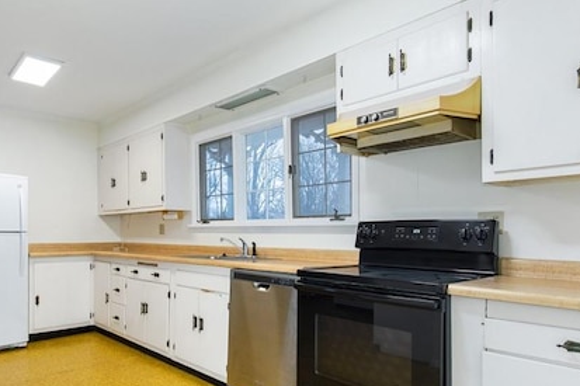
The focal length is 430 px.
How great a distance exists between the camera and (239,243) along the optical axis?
12.3ft

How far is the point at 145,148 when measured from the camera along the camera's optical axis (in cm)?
443

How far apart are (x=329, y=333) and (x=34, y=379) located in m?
2.41

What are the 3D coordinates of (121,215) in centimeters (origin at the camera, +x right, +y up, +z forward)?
(-218, -29, 532)

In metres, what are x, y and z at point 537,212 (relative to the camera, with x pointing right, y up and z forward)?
(1.14, -0.10, 2.20)

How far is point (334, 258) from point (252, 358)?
0.88m

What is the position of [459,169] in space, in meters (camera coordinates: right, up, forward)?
(0.89, 0.11, 2.48)

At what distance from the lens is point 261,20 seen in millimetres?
2997

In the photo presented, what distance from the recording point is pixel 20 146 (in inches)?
182

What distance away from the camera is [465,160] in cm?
246

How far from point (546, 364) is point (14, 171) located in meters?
5.03

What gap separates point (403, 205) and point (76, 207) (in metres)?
4.07

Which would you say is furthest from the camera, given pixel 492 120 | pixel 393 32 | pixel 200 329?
pixel 200 329

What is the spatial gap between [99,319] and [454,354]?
3860mm

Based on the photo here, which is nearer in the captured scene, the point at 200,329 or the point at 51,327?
the point at 200,329

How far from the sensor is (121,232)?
5.35 m

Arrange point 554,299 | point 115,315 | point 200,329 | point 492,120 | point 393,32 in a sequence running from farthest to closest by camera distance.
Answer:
point 115,315 > point 200,329 > point 393,32 > point 492,120 > point 554,299

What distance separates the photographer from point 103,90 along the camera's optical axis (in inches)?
165

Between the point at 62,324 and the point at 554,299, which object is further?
the point at 62,324

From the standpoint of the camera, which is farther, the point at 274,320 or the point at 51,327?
the point at 51,327

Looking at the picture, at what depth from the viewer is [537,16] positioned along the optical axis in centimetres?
203

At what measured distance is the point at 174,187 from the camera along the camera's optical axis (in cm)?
419

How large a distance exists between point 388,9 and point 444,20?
382 millimetres
